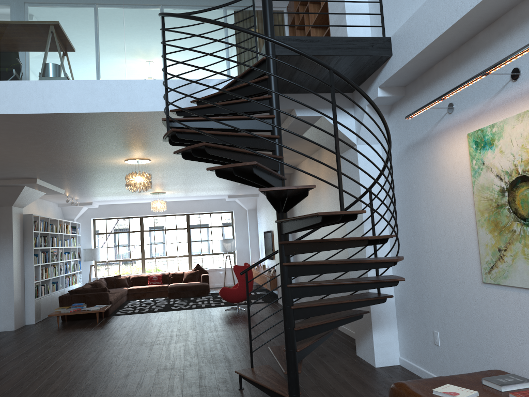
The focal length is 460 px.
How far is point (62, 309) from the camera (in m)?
9.941
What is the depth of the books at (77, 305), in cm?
1008.0
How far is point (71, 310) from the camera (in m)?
9.649
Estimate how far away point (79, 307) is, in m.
10.056
